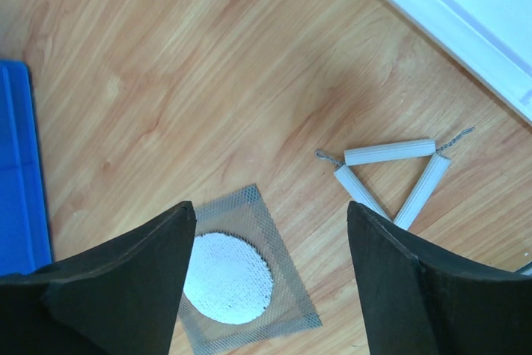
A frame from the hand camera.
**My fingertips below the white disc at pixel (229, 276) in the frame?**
No.

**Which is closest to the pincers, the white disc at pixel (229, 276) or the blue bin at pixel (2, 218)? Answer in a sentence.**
Between the white disc at pixel (229, 276) and the blue bin at pixel (2, 218), the end effector is closest to the white disc.

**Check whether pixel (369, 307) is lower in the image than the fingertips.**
Yes.

